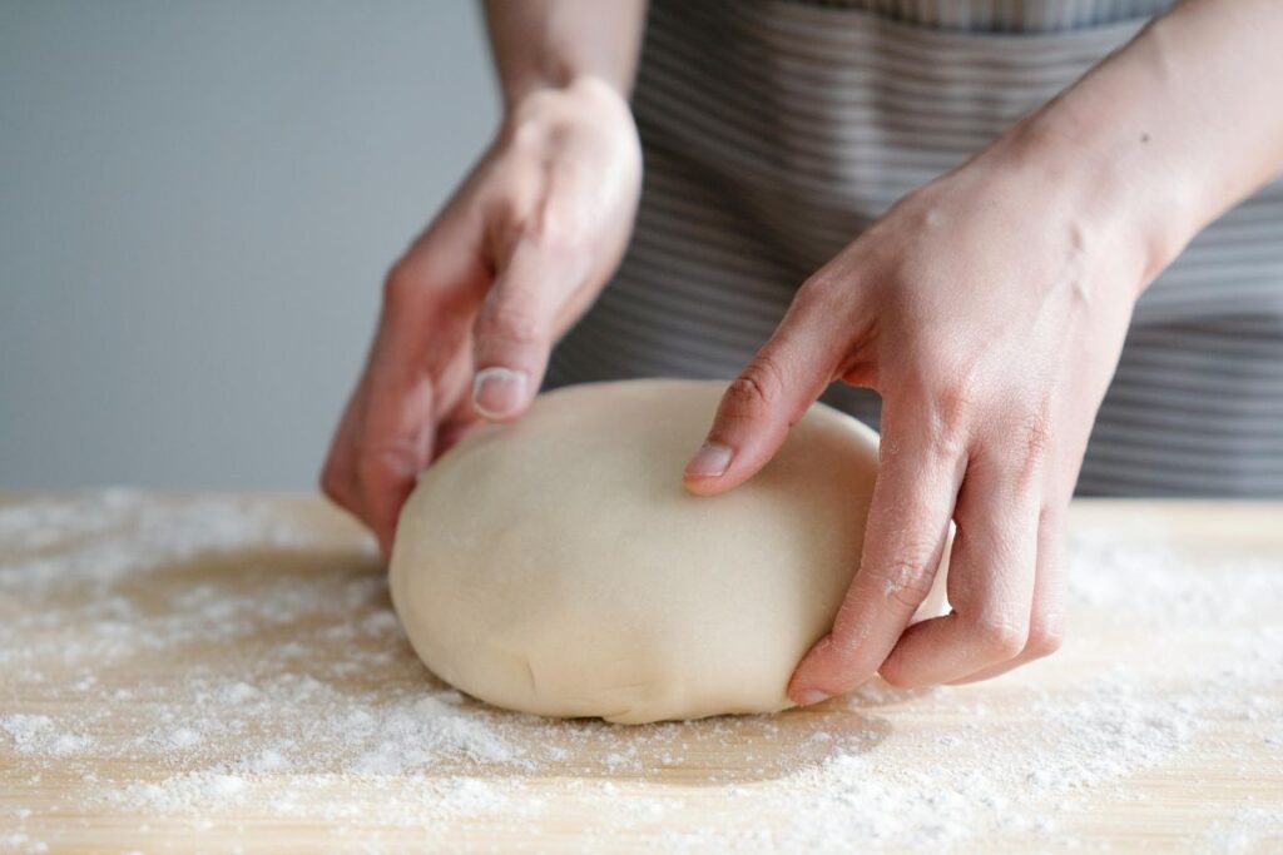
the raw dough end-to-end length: 0.180 meters
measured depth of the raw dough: 0.643 meters
